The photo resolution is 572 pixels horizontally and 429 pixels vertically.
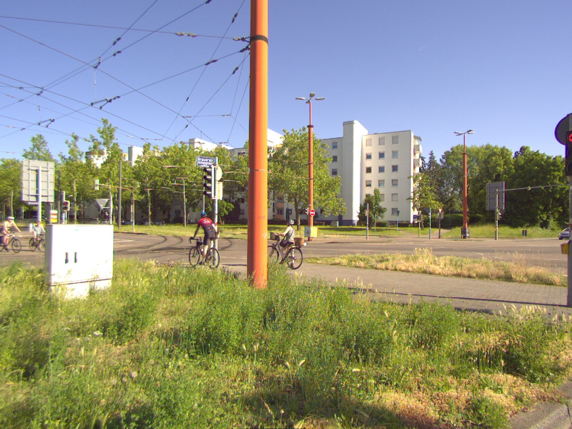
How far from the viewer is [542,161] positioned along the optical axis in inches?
2288

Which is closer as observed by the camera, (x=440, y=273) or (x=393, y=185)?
(x=440, y=273)

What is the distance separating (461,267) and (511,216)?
2258 inches

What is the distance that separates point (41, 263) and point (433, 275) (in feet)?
30.5

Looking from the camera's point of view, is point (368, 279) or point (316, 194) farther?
point (316, 194)

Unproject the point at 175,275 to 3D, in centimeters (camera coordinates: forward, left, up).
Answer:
(782, 248, -132)

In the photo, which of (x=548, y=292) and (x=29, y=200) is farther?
(x=29, y=200)

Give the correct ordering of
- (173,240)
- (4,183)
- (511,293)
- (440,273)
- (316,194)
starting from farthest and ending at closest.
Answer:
(4,183) > (316,194) > (173,240) > (440,273) > (511,293)

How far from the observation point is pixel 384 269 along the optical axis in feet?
36.7

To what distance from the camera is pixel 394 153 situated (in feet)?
235

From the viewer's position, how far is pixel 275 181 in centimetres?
5230

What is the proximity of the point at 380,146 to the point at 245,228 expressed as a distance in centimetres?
6943

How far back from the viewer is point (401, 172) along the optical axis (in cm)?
7070

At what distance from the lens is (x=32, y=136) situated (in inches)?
2129

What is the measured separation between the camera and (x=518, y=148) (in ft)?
258

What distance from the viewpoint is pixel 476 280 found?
935 cm

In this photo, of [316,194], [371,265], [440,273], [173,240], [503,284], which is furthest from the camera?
[316,194]

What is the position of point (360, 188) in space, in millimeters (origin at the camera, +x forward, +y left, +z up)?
(74197, -15571, 5292)

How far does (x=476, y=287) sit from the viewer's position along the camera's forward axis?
27.0ft

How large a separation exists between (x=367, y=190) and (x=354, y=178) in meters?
4.61

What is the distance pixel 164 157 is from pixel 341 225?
33602mm

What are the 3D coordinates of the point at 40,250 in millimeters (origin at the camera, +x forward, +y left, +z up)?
(6509, 4618, -641)

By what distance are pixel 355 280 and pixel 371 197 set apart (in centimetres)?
5303
